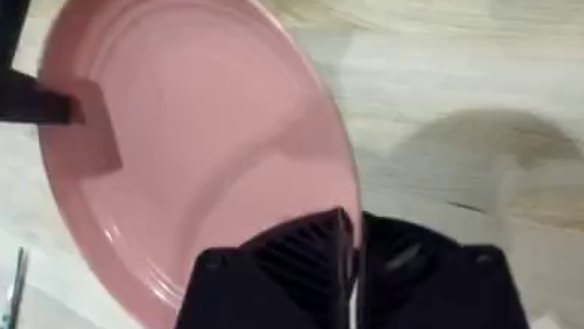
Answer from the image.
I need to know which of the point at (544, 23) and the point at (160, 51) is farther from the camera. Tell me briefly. My answer is the point at (544, 23).
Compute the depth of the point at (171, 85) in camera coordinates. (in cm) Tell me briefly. It's about 23.6 centimeters away.
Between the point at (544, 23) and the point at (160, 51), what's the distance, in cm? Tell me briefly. ~30.6 centimeters
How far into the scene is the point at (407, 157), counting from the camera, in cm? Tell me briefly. 45.0 centimeters or so.
